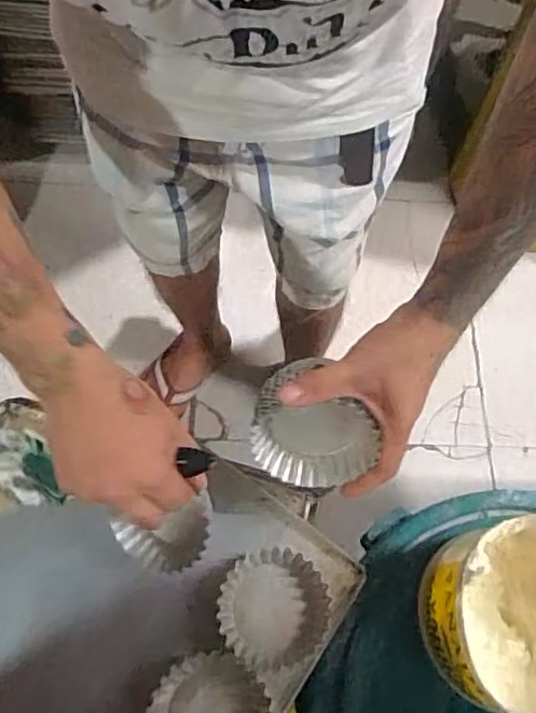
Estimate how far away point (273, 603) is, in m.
0.532
